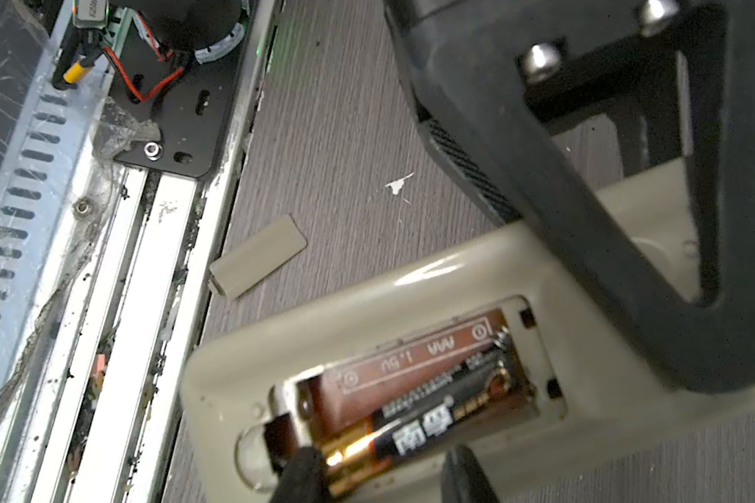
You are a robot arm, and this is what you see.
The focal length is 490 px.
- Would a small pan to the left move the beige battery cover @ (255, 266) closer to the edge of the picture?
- no
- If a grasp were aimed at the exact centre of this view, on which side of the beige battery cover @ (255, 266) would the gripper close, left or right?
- right
